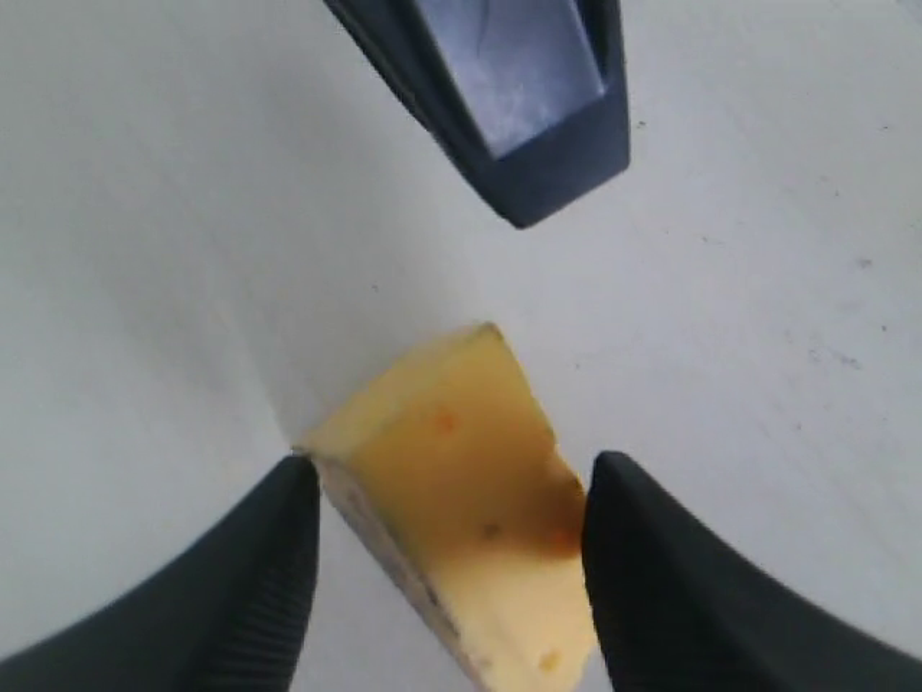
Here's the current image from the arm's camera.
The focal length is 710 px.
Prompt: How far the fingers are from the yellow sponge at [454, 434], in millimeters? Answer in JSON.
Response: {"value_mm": 14}

